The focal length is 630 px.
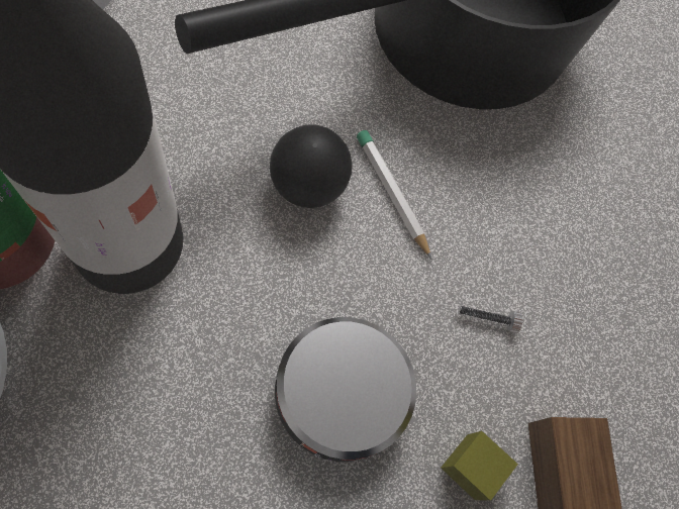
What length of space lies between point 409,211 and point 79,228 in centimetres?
23.1

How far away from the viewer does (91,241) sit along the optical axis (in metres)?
0.326

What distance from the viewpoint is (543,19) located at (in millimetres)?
538

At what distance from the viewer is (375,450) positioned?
36.7cm

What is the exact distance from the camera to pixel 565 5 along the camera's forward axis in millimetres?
539

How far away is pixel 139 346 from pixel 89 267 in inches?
2.60

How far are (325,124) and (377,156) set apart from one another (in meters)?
0.049

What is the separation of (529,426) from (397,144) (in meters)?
0.220

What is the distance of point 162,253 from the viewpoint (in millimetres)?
386

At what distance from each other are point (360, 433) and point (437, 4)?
0.281 metres

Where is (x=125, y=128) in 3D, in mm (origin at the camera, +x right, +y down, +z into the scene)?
(-89, -53, 258)

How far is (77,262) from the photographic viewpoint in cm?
36.7

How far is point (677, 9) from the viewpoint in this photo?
567 mm

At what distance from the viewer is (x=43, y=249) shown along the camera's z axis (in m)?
0.403

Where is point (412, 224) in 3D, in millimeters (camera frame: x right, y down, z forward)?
(51, -21, 449)

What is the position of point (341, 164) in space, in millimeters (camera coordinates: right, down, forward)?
(1, -59, 413)

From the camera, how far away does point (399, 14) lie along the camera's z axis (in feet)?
1.519
